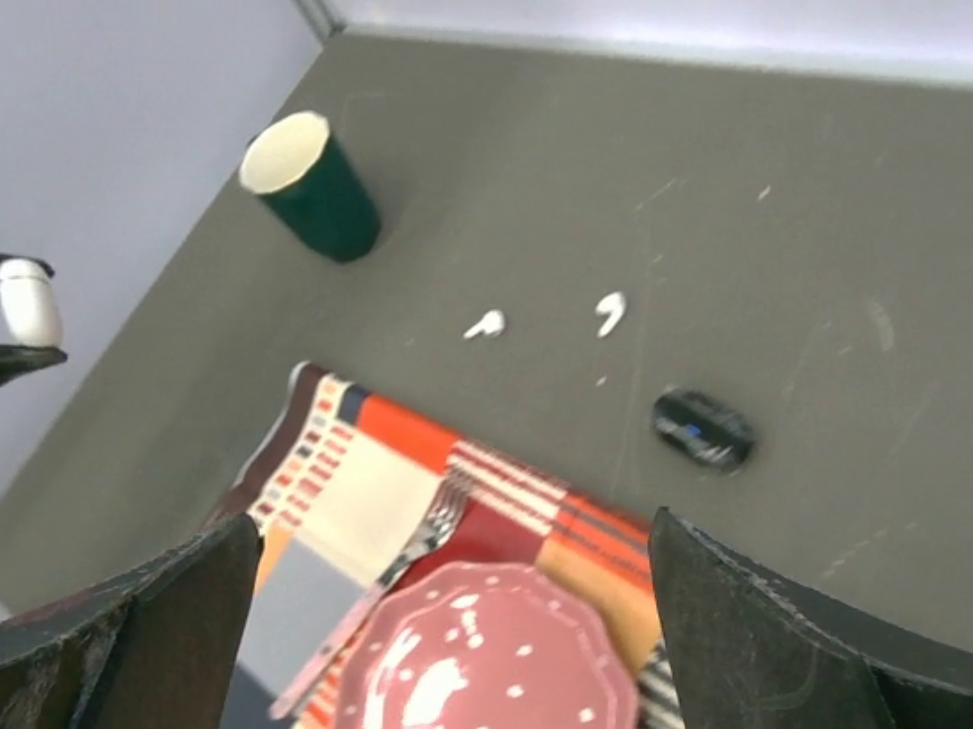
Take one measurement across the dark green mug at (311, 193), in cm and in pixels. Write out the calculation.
Actual span ≈ 7.2 cm
Edge pixels: (276, 213), (352, 170)
Span in pixels = sqrt((352 - 276)^2 + (213 - 170)^2) = 87 px
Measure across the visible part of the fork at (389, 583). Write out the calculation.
Actual span ≈ 20.2 cm
Edge pixels: (294, 711), (468, 477)
Span in pixels = sqrt((468 - 294)^2 + (711 - 477)^2) = 292 px
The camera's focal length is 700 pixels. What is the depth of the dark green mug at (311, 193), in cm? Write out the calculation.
Depth = focal length * actual span / span in pixels = 700 * 7.2 / 87 = 57.9 cm
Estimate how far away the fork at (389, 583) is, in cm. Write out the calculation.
Depth = focal length * actual span / span in pixels = 700 * 20.2 / 292 = 48.4 cm
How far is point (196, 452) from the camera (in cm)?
62.0
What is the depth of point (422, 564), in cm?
48.7
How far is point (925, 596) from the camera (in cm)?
37.2
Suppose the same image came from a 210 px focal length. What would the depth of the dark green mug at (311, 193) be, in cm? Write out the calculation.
Depth = focal length * actual span / span in pixels = 210 * 7.2 / 87 = 17.4 cm
